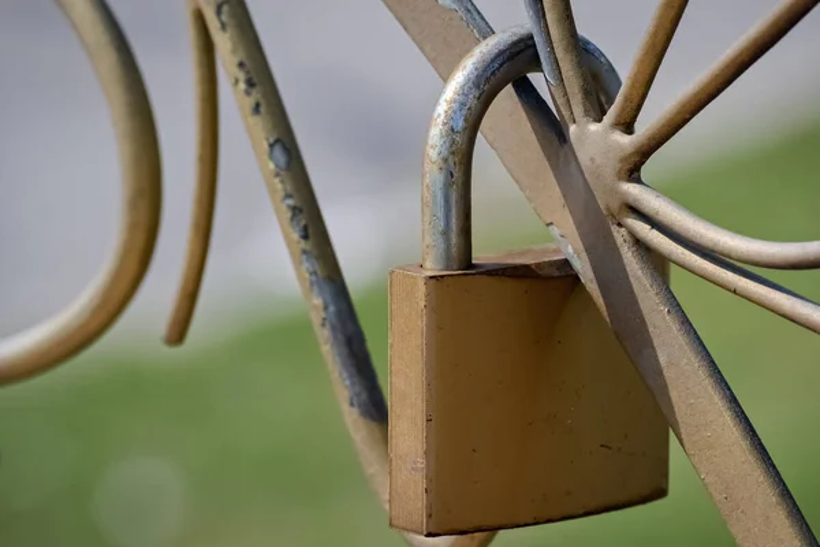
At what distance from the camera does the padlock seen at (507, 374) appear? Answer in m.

0.372

